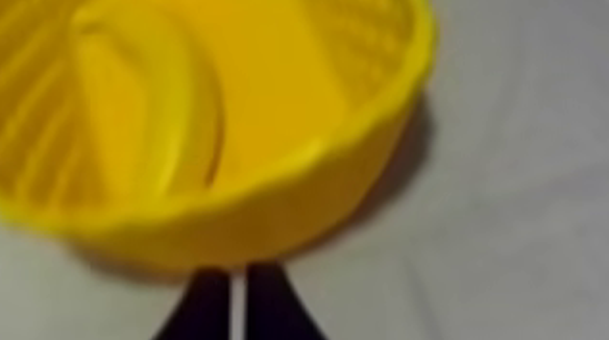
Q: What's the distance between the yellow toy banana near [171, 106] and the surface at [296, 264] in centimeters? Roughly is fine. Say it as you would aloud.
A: Ten centimetres.
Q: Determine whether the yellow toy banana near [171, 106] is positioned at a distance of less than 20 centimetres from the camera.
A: Nope.
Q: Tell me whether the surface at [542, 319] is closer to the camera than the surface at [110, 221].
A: Nope.
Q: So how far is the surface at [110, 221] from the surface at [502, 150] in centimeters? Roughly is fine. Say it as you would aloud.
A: Twenty centimetres.
